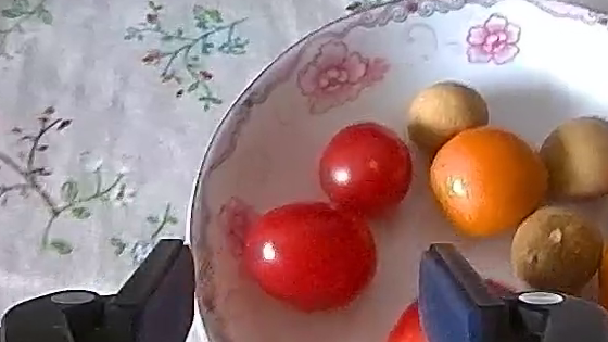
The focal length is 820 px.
Input: If you slide a sheet of paper up over the printed photo from its bottom edge, which of the red tomato at (311, 254) or the orange at (485, 176) gets hidden first?
Output: The red tomato.
Input: Turned upside down by a half turn, would the image show the orange at (485, 176) in its left half?
Output: Yes.
Input: Seen from the camera, does reaching the orange at (485, 176) from its left put the hand between the red tomato at (311, 254) and the orange at (485, 176)?
Output: Yes.
